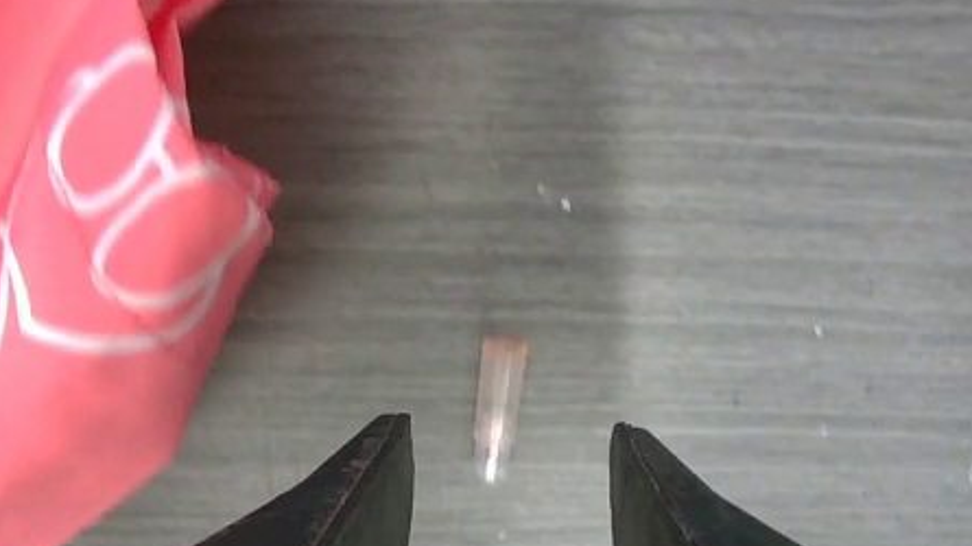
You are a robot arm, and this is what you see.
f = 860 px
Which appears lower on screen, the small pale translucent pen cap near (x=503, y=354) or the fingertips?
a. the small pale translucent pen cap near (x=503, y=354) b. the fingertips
b.
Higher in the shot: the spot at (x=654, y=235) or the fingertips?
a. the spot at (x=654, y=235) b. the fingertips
a.
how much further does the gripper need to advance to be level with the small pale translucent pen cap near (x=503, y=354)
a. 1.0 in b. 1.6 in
b.
